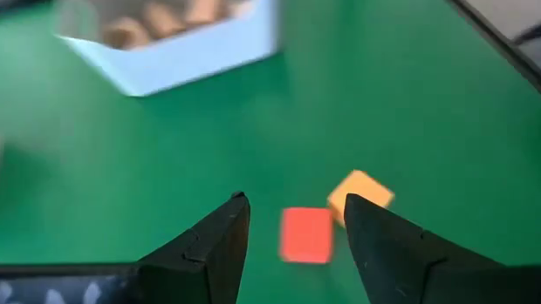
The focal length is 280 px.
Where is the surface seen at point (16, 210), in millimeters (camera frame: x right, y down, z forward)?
(-230, 53, 253)

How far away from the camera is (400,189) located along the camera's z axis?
0.21 metres

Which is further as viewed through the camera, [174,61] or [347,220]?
[174,61]

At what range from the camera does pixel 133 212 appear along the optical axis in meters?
0.23

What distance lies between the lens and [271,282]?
0.20 m

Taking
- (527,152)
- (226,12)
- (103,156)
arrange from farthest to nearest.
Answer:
(226,12), (103,156), (527,152)

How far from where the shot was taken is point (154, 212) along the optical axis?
0.762 feet

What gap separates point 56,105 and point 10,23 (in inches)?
8.49

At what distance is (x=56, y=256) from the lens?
0.744 feet

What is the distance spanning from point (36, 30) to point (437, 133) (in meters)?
0.51

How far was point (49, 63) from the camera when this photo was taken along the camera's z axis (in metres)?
0.35

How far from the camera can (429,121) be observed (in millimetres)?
235

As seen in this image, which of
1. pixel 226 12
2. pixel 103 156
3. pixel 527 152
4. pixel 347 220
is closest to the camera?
pixel 347 220

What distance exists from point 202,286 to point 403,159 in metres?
0.21

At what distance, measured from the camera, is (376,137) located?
0.23 meters

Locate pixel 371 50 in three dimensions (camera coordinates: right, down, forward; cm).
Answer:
(10.0, -10.2, 28.1)

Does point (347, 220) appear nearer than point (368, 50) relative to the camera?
Yes

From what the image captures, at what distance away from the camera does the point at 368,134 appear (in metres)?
0.24

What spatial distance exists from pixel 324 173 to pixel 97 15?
275 mm

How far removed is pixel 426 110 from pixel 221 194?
0.616ft

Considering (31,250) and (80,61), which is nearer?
(31,250)

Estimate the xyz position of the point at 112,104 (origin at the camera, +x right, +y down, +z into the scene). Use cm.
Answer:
(-16.7, -5.0, 29.8)

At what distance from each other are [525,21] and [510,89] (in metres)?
0.09
